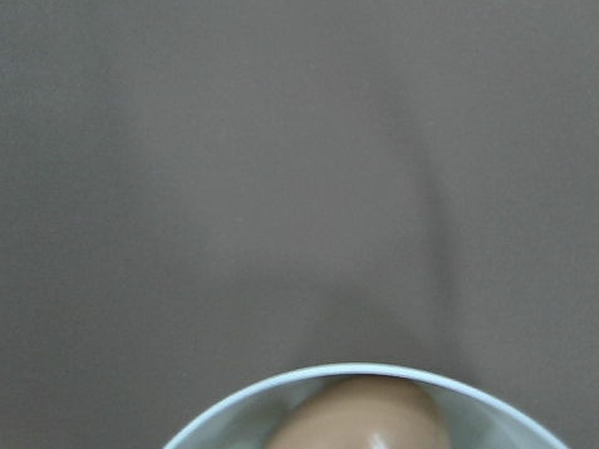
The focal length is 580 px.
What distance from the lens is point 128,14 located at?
0.606 ft

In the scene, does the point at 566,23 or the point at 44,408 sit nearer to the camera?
the point at 566,23

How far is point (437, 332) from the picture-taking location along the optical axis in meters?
0.170

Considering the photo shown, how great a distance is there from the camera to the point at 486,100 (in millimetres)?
168

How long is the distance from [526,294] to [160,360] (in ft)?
0.364

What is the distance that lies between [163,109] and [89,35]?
34mm

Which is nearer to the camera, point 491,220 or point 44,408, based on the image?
point 491,220

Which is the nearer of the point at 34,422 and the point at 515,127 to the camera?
the point at 515,127

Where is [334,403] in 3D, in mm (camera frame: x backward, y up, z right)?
(-147, -45, 9)

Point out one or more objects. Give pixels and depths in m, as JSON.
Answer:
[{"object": "egg", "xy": [358, 443], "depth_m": 0.139}]

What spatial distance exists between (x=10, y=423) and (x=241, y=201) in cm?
10.0

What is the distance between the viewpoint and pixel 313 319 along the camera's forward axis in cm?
17.5

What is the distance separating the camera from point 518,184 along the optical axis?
0.547 feet

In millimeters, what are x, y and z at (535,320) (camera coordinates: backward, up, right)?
(-166, -28, 68)

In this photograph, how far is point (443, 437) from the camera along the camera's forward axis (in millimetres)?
149

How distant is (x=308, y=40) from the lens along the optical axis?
6.93 inches

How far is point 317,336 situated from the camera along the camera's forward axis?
0.175m

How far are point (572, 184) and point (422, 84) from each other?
52 mm
